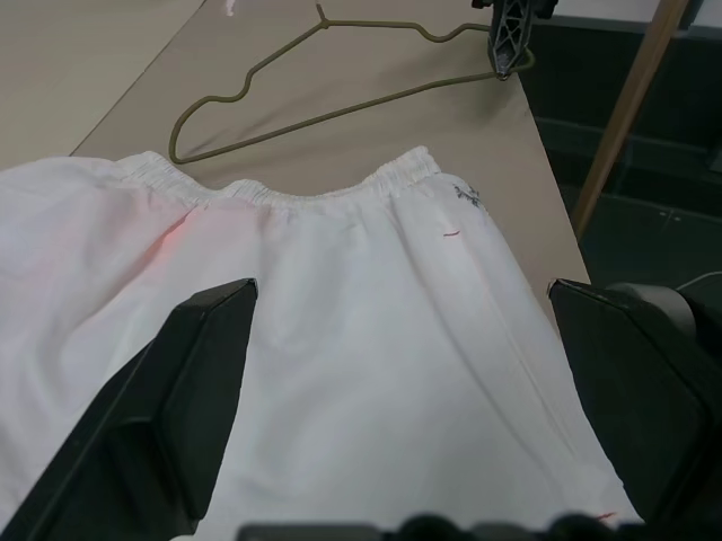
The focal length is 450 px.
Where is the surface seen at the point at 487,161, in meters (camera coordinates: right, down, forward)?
(0.095, -0.083, 0.333)

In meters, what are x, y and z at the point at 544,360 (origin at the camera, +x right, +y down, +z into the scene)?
(0.083, 0.040, 0.201)

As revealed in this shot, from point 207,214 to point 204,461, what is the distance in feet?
0.763

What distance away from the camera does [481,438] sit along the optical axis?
0.187 meters

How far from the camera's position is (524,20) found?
0.322 metres

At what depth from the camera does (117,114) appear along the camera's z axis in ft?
1.346

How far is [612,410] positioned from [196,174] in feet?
1.073

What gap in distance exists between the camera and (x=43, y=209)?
0.300 metres

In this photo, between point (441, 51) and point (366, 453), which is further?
point (441, 51)

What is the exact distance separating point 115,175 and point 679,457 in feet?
1.143

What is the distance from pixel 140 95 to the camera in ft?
1.420

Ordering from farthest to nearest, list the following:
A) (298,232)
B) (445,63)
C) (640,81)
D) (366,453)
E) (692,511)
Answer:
(640,81)
(445,63)
(298,232)
(366,453)
(692,511)

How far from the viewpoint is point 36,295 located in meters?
0.250

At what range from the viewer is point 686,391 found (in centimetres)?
6.3

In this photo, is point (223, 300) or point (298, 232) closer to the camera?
point (223, 300)

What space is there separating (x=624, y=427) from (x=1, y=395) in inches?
9.82

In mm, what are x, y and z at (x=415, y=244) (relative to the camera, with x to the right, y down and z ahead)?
(31, -16, 250)

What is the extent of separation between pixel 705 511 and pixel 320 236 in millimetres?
220

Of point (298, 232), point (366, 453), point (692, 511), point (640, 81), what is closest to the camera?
point (692, 511)

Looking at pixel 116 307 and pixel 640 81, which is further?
pixel 640 81

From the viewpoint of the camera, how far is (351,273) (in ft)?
0.810

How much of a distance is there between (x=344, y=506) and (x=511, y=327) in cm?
10.9

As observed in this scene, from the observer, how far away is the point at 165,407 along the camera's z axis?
61mm
